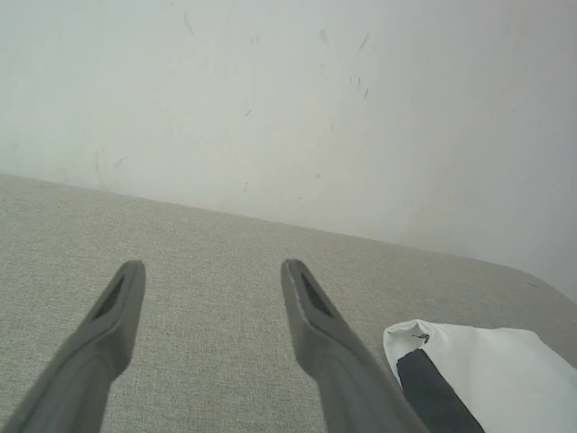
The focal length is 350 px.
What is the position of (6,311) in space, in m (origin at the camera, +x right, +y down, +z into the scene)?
(-0.202, 0.069, 0.220)

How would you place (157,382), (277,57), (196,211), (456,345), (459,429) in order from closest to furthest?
(157,382) < (459,429) < (456,345) < (196,211) < (277,57)

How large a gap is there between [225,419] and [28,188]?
378mm

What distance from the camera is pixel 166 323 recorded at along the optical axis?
26.2 cm

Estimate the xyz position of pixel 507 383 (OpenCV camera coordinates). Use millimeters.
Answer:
(183, 141, 322)

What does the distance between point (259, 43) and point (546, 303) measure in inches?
21.88

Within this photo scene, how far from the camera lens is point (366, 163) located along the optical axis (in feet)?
2.18

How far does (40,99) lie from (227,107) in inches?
11.84

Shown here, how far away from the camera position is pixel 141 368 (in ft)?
0.73

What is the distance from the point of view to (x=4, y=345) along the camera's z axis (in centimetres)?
20.0

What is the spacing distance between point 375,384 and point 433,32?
625 millimetres

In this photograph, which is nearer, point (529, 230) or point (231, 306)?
point (231, 306)

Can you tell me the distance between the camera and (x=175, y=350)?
243mm

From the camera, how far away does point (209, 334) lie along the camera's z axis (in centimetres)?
26.6

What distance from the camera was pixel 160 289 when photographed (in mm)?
294

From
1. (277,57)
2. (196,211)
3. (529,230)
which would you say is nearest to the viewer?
(196,211)

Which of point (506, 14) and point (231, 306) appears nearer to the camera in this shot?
point (231, 306)

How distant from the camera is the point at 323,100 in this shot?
592mm

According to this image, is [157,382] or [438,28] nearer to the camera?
[157,382]

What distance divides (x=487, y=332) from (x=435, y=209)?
410 millimetres

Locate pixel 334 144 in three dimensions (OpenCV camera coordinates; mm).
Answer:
(77, -125, 634)

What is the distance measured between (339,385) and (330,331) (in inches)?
0.46

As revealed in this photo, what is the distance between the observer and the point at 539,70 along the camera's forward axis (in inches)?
25.01
